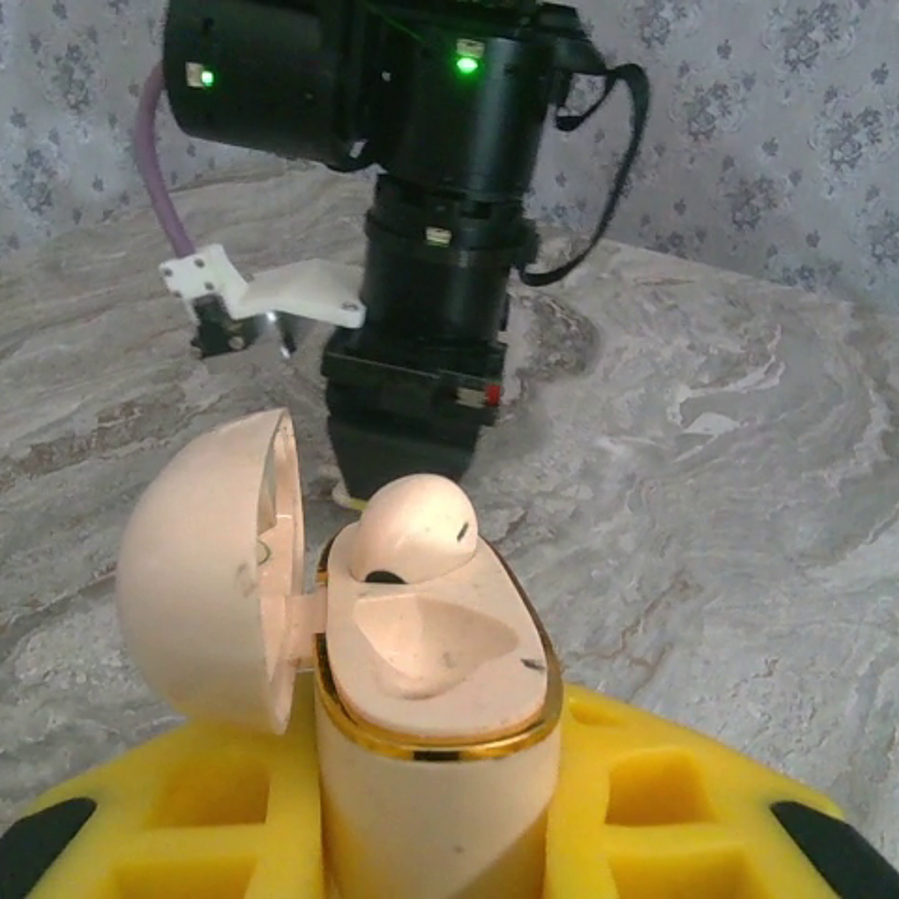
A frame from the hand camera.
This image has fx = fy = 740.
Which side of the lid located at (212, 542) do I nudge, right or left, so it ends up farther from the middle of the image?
right
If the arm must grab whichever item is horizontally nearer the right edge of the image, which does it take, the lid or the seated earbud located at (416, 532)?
the seated earbud
